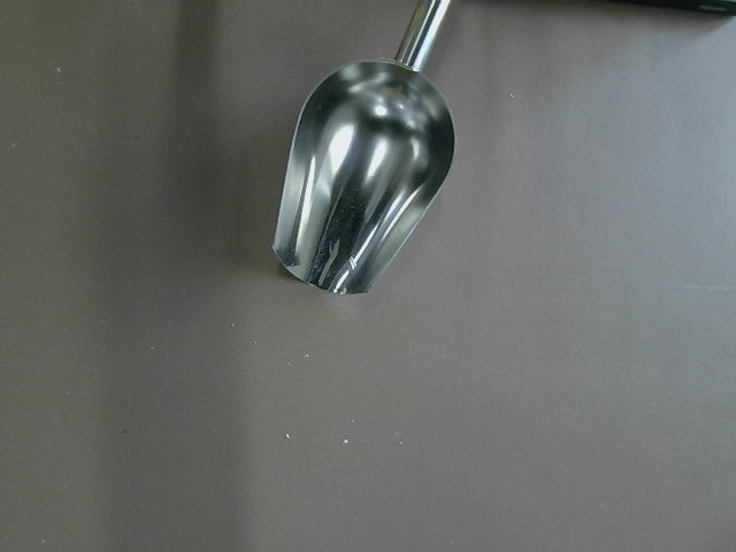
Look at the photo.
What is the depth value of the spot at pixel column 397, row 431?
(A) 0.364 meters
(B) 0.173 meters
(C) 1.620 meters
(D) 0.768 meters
A
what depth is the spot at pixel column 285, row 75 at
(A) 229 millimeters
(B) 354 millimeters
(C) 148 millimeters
B
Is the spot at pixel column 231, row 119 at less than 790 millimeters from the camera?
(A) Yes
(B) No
A
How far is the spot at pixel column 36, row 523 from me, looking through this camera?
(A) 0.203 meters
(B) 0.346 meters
B
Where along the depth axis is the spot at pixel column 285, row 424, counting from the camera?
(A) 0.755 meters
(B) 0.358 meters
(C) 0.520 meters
B
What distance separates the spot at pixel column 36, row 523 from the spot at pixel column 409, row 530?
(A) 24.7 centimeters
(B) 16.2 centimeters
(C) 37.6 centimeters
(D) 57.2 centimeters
A
